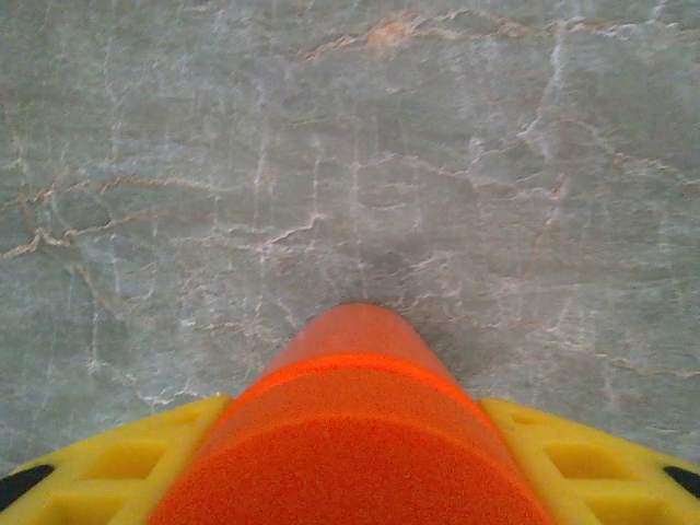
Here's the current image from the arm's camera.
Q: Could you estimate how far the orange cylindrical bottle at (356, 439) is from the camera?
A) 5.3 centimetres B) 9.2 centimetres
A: A)
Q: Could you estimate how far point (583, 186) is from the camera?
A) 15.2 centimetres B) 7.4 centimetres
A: A)
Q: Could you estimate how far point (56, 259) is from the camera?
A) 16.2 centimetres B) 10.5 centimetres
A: A)
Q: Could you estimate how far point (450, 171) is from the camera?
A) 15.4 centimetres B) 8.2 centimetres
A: A)
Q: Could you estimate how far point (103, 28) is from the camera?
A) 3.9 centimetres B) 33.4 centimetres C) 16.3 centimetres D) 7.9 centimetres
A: C)
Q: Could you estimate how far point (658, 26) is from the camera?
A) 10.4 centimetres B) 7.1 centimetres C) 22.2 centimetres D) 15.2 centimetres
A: D)
